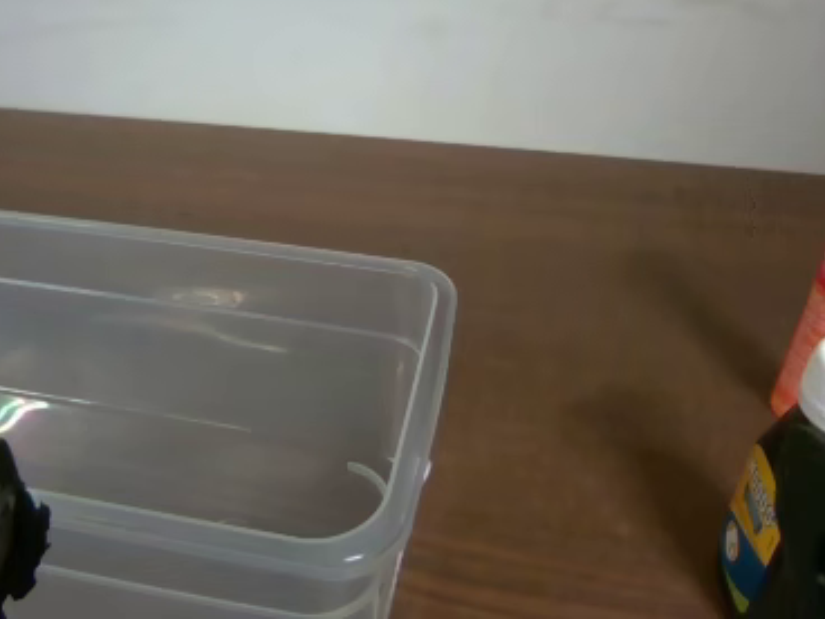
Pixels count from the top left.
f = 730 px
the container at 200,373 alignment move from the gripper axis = left by 7.7 cm and down by 12.8 cm
